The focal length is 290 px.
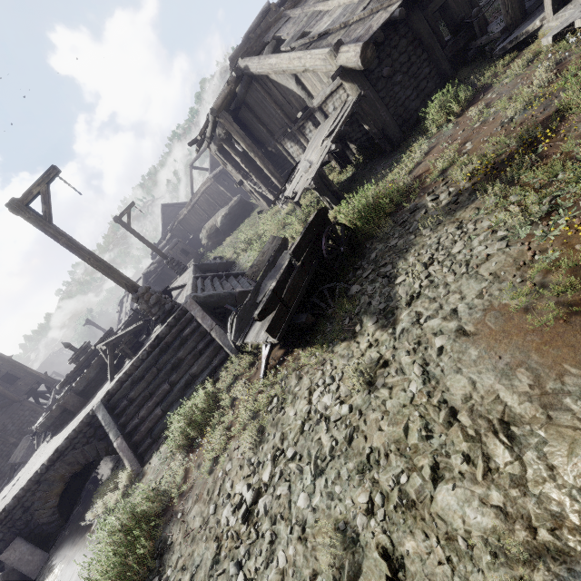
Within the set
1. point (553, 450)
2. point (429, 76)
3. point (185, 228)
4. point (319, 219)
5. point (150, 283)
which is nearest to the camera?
point (553, 450)

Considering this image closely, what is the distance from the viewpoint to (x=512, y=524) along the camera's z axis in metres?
1.94

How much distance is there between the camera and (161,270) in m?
28.6

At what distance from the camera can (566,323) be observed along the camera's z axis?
8.13 feet

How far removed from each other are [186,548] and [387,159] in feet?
32.7

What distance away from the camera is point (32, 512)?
7.94 m

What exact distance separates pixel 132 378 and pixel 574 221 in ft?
30.6

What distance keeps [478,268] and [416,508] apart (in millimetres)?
2691

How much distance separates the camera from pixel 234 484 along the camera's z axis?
421cm

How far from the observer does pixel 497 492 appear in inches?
82.5

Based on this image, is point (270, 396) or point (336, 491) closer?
point (336, 491)

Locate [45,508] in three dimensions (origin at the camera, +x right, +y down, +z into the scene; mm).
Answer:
(-6721, 5998, 7980)

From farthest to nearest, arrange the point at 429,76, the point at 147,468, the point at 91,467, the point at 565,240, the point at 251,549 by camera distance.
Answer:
the point at 91,467 → the point at 429,76 → the point at 147,468 → the point at 251,549 → the point at 565,240

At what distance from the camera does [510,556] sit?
6.08 feet

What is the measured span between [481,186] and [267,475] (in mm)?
5289

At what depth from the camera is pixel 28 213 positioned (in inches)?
289

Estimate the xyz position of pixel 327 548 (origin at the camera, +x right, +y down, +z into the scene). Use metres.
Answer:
(0.34, 2.40, 2.70)

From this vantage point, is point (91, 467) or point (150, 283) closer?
point (91, 467)

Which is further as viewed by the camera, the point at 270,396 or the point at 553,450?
the point at 270,396

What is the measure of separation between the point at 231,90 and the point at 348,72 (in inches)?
232

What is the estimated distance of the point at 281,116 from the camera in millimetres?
12648

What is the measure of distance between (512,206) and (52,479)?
11991 millimetres

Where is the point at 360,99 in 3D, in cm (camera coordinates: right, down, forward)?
(206, -560, 852)
